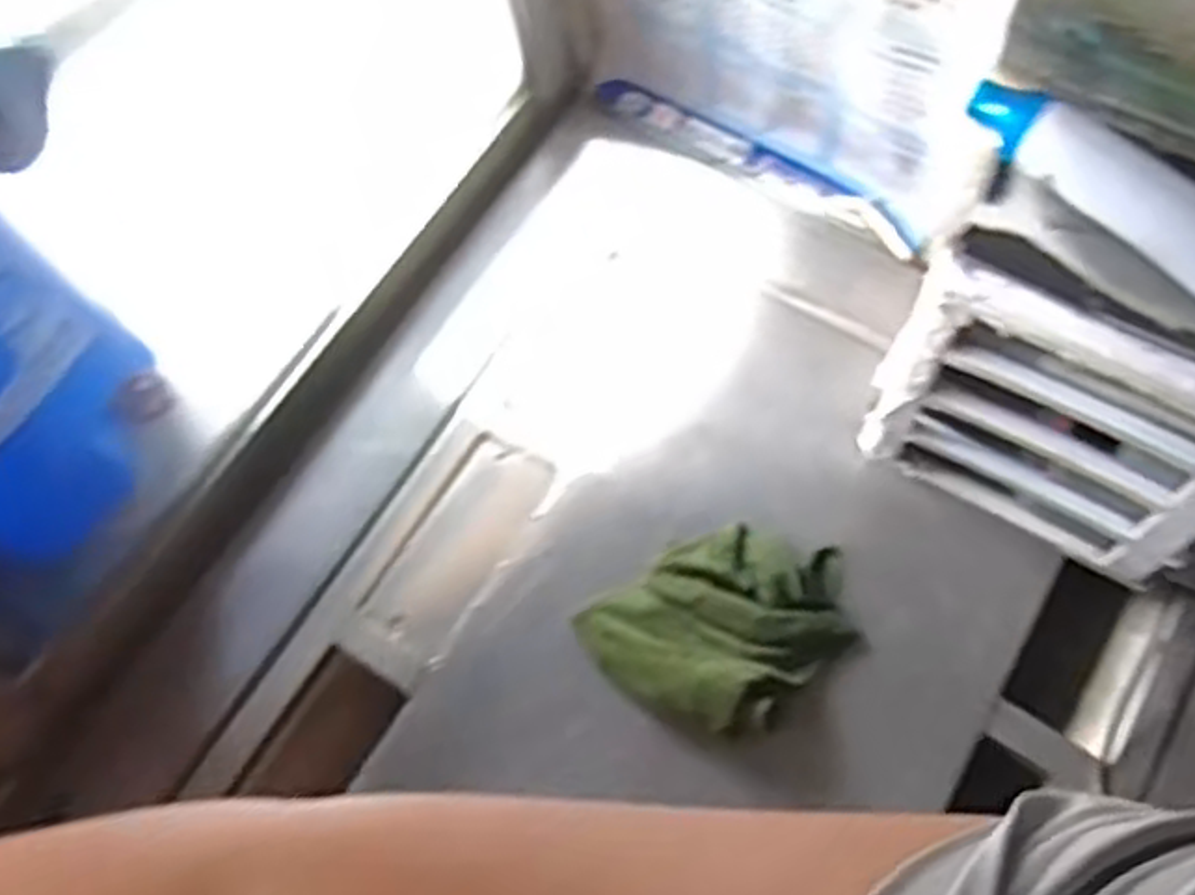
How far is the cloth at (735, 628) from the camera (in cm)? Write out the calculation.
Opposite edges: (622, 694), (838, 549)
Actual span ~ 17.1 cm
Span in pixels = sqrt((838 - 622)**2 + (694 - 549)**2) = 260 px
Focal length ~ 1150 px
Depth = focal length * actual span / span in pixels = 1150 * 17.1 / 260 = 75.6 cm
